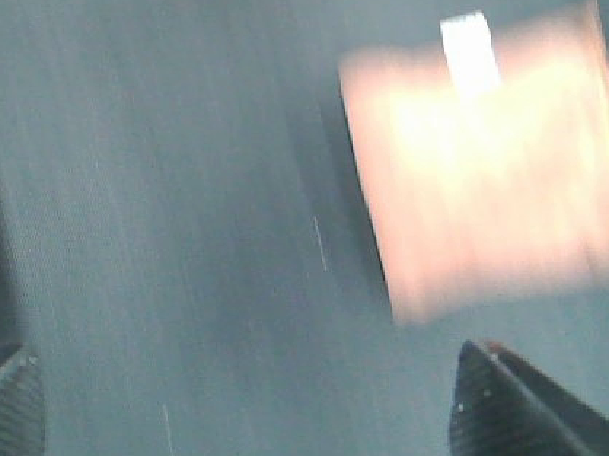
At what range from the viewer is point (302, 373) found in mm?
420

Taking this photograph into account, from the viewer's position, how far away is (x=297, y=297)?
42.3 cm

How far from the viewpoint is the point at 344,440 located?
0.419 meters

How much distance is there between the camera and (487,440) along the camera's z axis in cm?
11.1

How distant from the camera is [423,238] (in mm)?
434

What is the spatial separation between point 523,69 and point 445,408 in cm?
20.9

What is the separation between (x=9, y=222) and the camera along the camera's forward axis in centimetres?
40.9

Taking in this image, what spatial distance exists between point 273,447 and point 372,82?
0.223 metres

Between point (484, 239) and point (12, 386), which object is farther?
point (484, 239)

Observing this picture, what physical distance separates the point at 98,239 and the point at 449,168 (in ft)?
0.699

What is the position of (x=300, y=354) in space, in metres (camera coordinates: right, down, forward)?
(-0.002, 0.073, 0.420)

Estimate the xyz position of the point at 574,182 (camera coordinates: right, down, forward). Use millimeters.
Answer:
(161, -27, 446)

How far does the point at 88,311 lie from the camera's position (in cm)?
41.0

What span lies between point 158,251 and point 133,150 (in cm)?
6.2

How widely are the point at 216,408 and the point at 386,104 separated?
20.6 cm

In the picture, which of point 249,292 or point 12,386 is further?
point 249,292

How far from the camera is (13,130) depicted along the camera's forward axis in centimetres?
41.4

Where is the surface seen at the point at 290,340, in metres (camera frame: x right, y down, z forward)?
(-0.008, 0.065, 0.420)

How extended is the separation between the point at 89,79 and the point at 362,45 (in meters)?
0.167

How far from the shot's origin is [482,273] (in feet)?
1.429

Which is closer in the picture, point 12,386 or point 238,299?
point 12,386
